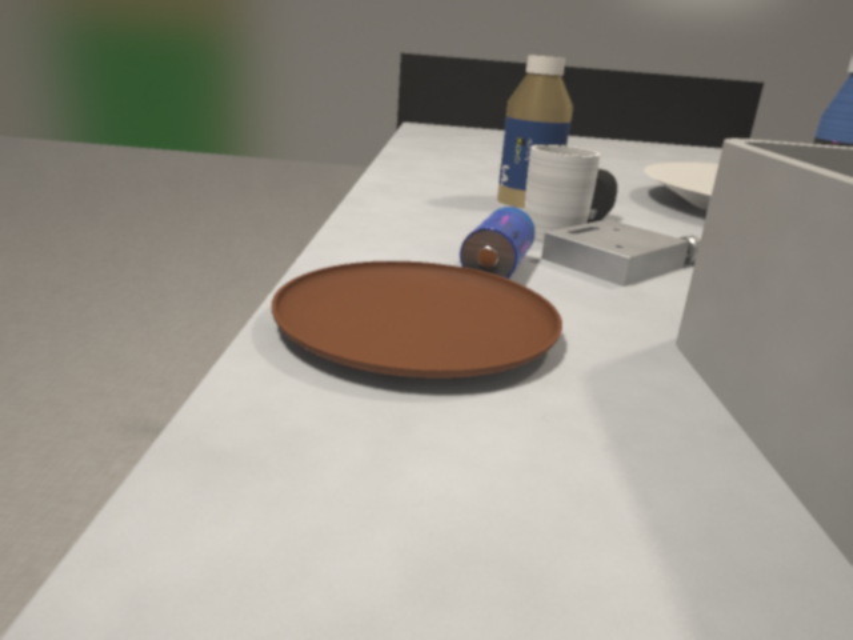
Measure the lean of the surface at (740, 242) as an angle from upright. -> Approx. 0 deg
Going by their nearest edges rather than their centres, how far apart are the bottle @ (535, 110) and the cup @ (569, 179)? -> Approx. 0.07 m
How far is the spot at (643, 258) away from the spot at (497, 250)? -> Approx. 0.09 m
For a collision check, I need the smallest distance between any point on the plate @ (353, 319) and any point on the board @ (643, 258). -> Approx. 0.08 m
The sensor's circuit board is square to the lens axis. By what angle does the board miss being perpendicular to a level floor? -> Approx. 22 deg
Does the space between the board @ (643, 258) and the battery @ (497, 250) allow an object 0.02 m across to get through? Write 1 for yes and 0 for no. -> 0
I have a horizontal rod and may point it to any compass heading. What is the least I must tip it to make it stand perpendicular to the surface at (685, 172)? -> Approx. 64 deg
